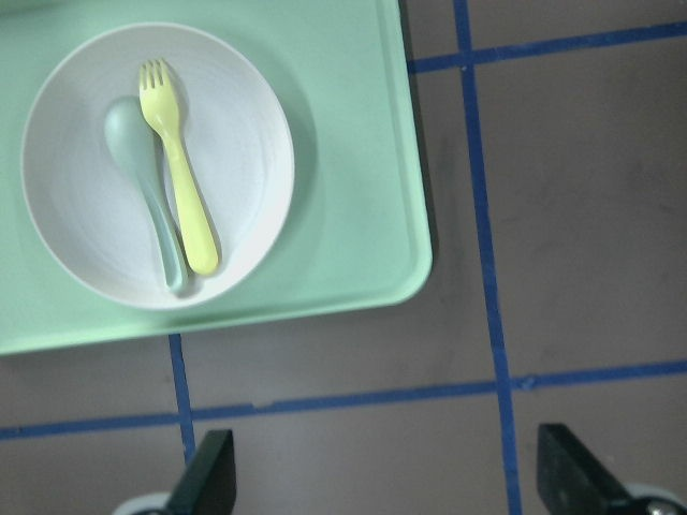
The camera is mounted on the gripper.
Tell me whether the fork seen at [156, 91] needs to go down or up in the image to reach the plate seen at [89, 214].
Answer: down
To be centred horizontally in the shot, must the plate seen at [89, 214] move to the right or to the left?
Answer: right
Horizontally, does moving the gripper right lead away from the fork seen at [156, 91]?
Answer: Yep.
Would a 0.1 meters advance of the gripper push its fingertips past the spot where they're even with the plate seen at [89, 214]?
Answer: Nope.
